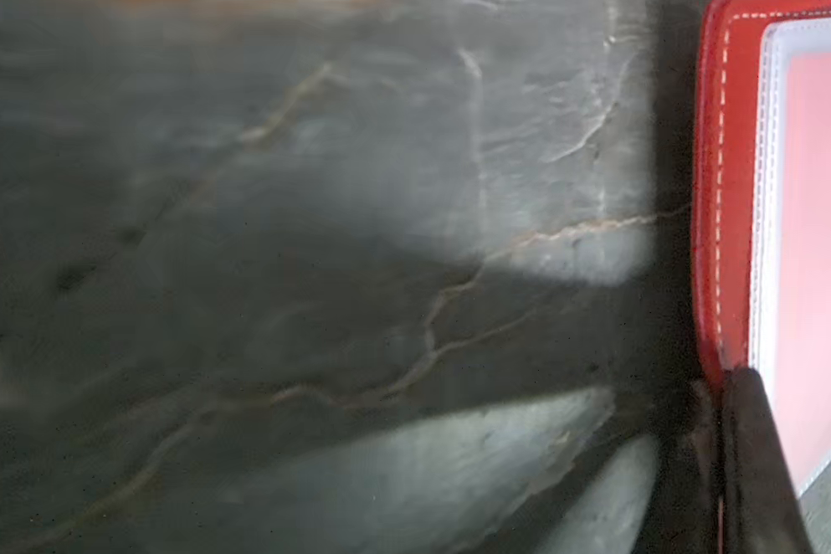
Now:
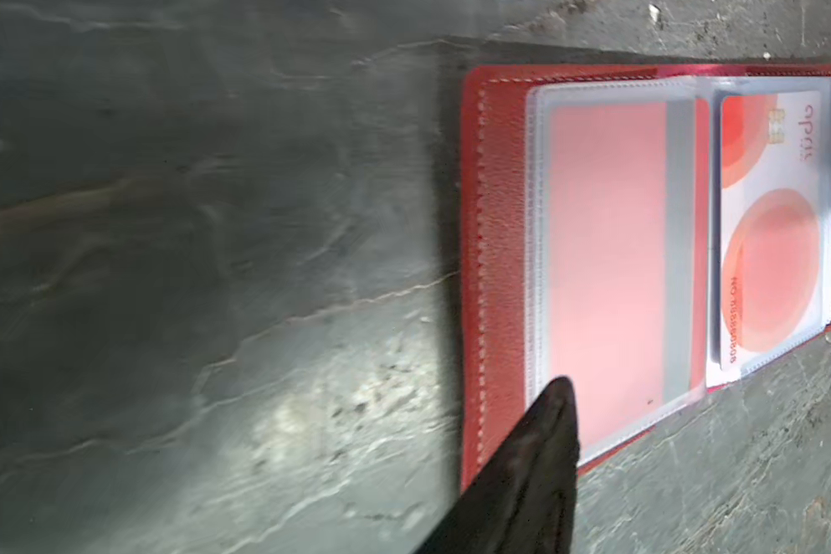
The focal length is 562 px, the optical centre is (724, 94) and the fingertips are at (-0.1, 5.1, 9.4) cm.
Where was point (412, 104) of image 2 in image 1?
out of view
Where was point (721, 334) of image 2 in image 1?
out of view
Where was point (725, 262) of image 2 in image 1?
out of view
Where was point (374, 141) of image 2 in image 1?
[643, 7]
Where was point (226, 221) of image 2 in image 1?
[485, 80]
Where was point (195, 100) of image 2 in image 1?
out of view
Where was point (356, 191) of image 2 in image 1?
[619, 70]
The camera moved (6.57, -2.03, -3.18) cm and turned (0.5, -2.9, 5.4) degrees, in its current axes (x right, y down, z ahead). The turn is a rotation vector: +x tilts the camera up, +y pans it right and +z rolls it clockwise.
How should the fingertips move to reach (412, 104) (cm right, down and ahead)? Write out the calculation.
Match in image 1: out of view, so can't triangulate
Depth ≈ 12.6 cm
Right of the camera = (x − centre x) × depth ÷ focal length = (412 − 724) × 12.6 ÷ 562 = -7.0 cm
Down from the camera = (y − centre y) × depth ÷ focal length = (104 − 94) × 12.6 ÷ 562 = 0.2 cm
From the fingertips = (right, down, depth) − fingertips = (-7.0, 0.2, 12.6) − (-0.1, 5.1, 9.4) = (-6.9, -4.9, 3.2) cm
If I closed now, would that point be between the fingertips? no
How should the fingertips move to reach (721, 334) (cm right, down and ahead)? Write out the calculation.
Match in image 1: out of view, so can't triangulate
Depth ≈ 18.4 cm
Right of the camera ≈ -0.1 cm
Down from the camera ≈ 7.4 cm
From the fingertips = (right, down, depth) − fingertips = (-0.1, 7.4, 18.4) − (-0.1, 5.1, 9.4) = (0.0, 2.3, 9.0) cm
If I closed now, would that point be between the fingertips? no
